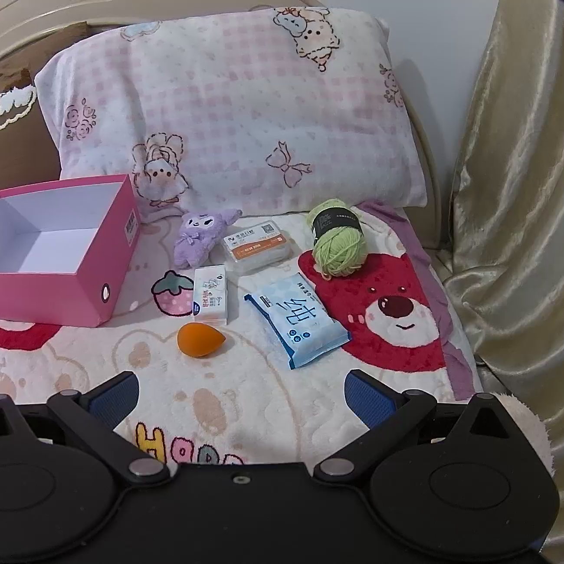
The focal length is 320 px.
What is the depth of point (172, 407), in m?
0.338
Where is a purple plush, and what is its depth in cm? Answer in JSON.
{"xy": [200, 239], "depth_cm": 45.3}
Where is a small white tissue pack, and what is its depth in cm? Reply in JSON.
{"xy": [211, 295], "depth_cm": 41.3}
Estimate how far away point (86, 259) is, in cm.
35.4
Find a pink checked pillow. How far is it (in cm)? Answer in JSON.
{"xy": [234, 113], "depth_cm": 45.4}
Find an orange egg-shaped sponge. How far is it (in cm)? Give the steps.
Location: (200, 339)
Edge pixels: (176, 334), (221, 347)
Size in pixels = sqrt((221 - 176)^2 + (347 - 334)^2) = 47 px
Physical size: about 5.4 cm
Depth = focal length * physical size / size in pixels = 320 * 5.4 / 47 = 36.8 cm
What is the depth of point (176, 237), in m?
0.502
